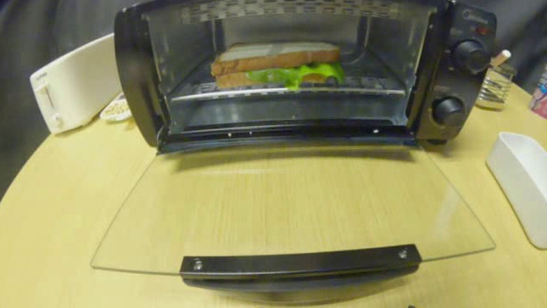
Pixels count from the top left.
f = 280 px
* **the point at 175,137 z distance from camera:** 28.2 cm
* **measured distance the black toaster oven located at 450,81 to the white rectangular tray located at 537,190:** 14.3 cm
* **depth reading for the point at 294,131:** 27.3 cm
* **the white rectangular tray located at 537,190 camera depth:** 16.0 cm
